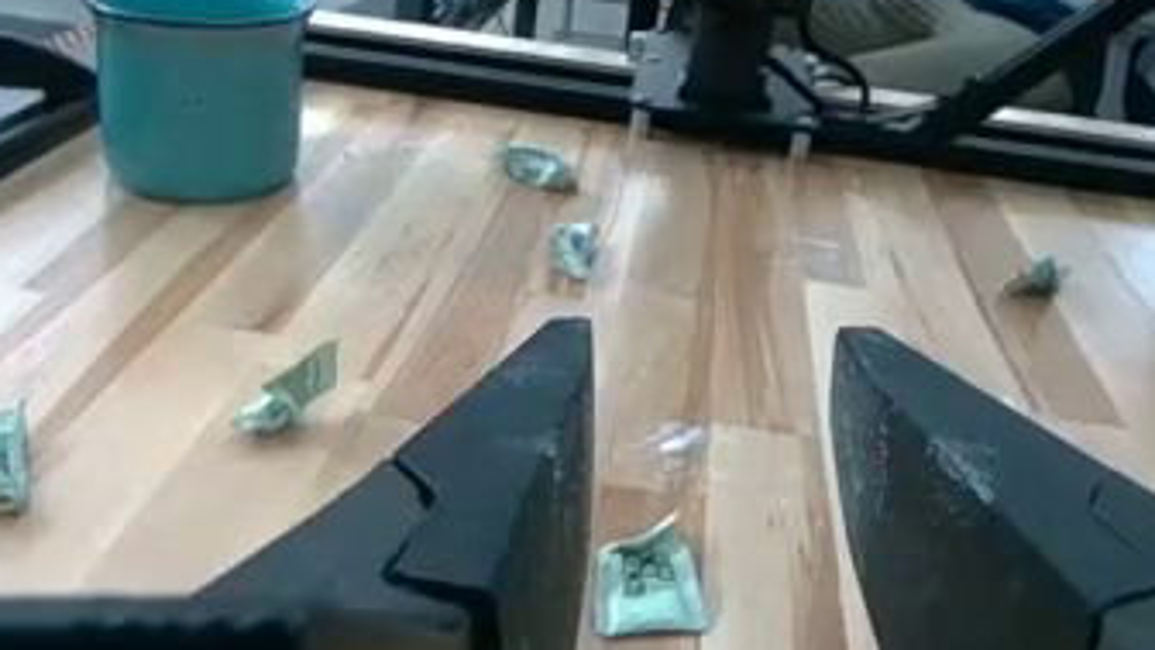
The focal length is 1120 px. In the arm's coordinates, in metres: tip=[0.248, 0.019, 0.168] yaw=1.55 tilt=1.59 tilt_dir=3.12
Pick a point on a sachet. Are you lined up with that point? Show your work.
Sachet: pixel (644, 579)
Where the gripper would land if lowered vertically: below the picture
Gap right in the picture ≈ 0.014 m
Gap up in the picture ≈ 0.192 m
Picture right, in the arm's axes = (cos(yaw), sin(yaw)) = (cos(1.55), sin(1.55)) = (0.021, 1.000)
Picture up, in the arm's axes = (-sin(yaw), cos(yaw)) = (-1.000, 0.021)
Move = gap right × picture right + gap up × picture up = 0.014 × (0.021, 1.000) + 0.192 × (-1.000, 0.021) = (-0.192, 0.018) m
Goal = tip + move = (0.248, 0.019) + (-0.192, 0.018) = (0.056, 0.037) m
Distance to move = √((-0.192)² + 0.018²) = 0.193 m
Lined up (within 0.02 m)? 0.193 ≥ 0.02, so no
